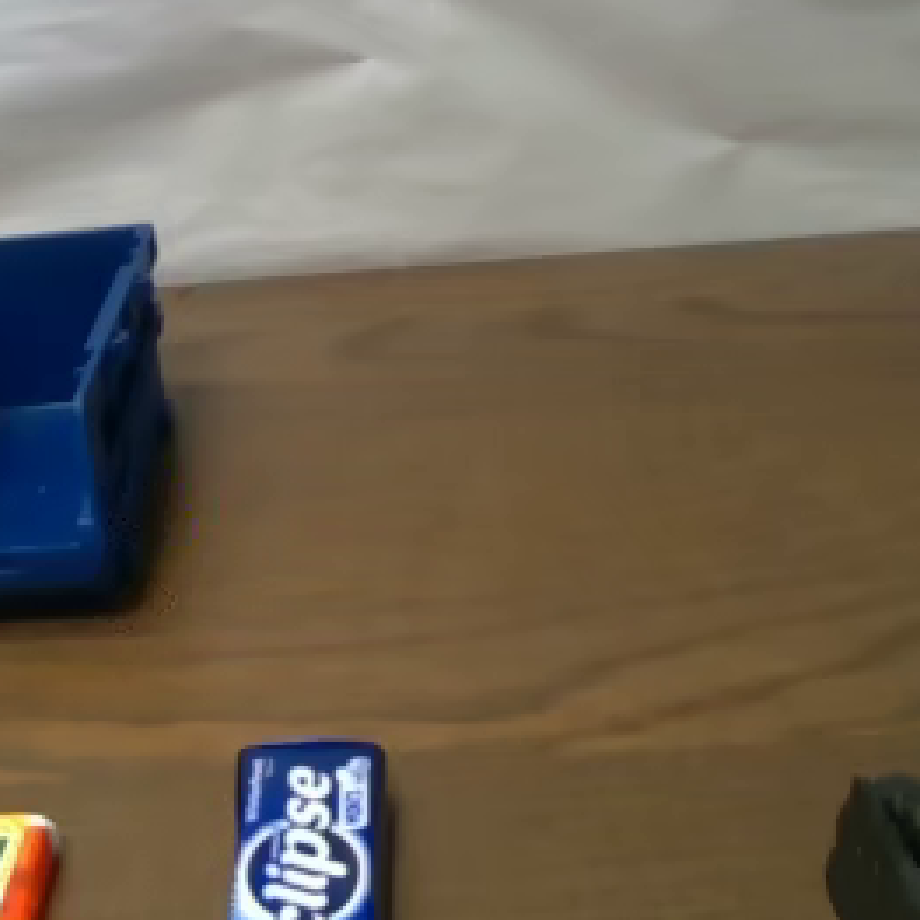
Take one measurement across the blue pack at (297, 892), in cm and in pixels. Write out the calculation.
Actual size ≈ 3.5 cm
Opposite edges: (232, 892), (386, 892)
Apparent size = 386 - 232 = 154 px
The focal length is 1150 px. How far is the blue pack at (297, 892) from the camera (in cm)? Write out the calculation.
Distance = focal length × actual size / apparent size = 1150 × 3.5 / 154 = 26.1 cm
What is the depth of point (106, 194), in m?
0.60
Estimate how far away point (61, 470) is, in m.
0.47
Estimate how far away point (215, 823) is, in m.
0.31
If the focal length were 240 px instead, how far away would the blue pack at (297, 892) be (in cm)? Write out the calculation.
Distance = focal length × actual size / apparent size = 240 × 3.5 / 154 = 5.5 cm
